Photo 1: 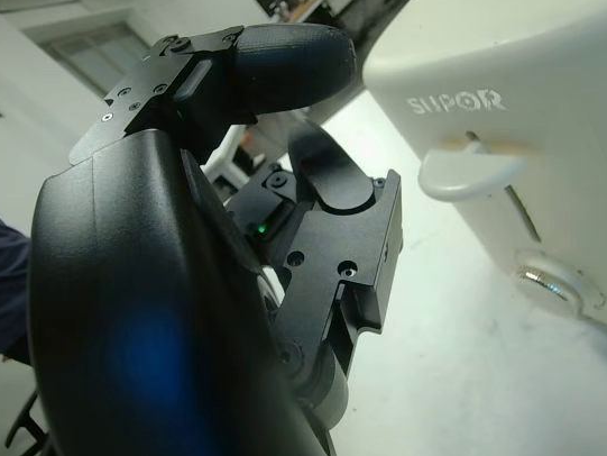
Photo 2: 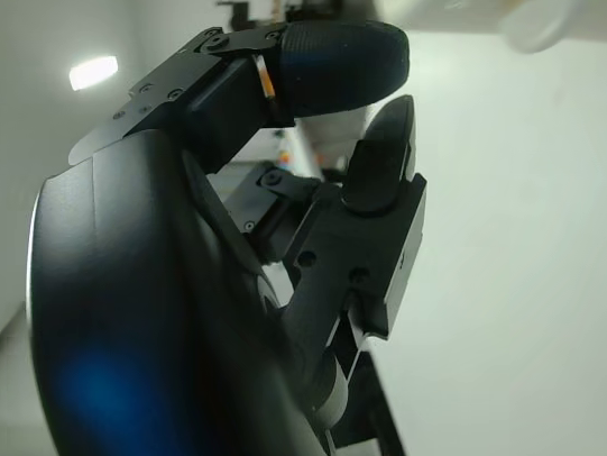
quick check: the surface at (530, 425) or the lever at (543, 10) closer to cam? The lever at (543, 10).
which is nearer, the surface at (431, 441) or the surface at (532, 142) The surface at (532, 142).
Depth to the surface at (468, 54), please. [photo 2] Roughly 14.4 inches.
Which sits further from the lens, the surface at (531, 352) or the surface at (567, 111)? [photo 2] The surface at (531, 352).
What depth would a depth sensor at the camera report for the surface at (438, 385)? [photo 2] Roughly 19.0 inches.
